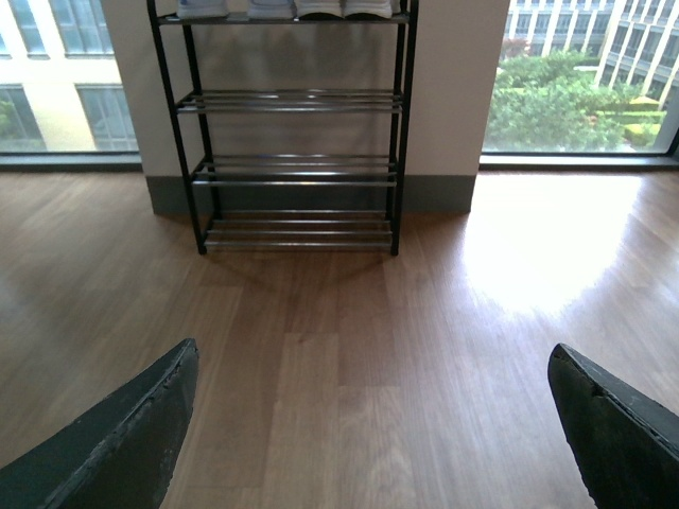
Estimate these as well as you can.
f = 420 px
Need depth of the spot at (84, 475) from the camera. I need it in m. roughly 0.061 m
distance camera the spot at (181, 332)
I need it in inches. roughly 32.6 in
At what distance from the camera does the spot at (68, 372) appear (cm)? roughly 73.9 cm
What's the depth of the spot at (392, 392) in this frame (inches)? roughly 27.9 in
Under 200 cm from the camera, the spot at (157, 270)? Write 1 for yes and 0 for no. 1
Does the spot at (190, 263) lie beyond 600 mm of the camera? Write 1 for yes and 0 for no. 1
